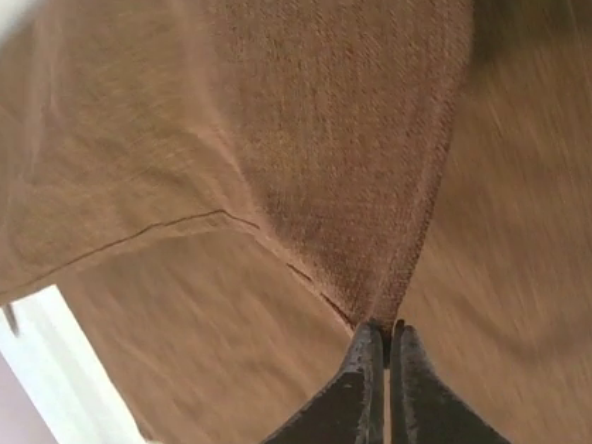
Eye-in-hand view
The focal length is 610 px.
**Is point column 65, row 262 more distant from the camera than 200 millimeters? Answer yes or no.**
yes

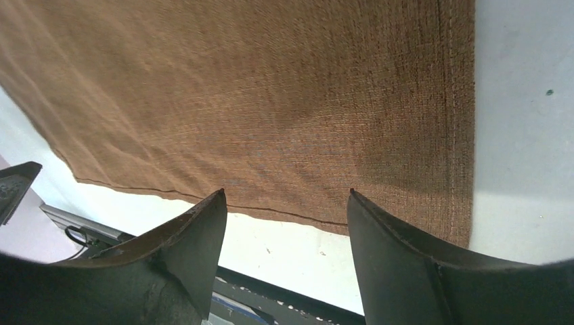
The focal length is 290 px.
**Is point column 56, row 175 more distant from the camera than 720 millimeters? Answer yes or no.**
no

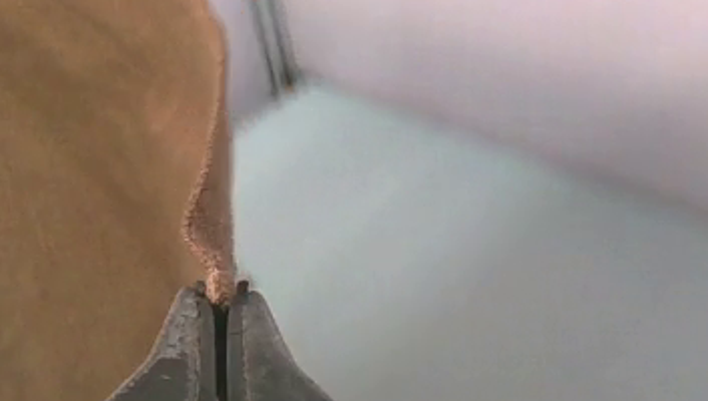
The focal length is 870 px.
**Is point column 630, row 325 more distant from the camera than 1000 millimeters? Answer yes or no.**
no

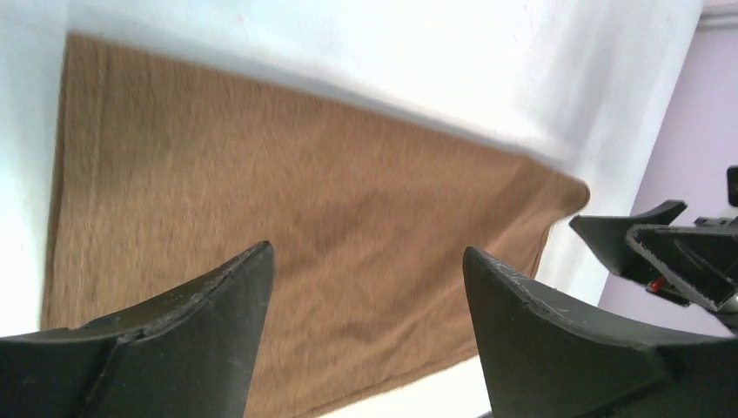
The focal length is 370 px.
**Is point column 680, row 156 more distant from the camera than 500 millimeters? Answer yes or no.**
yes

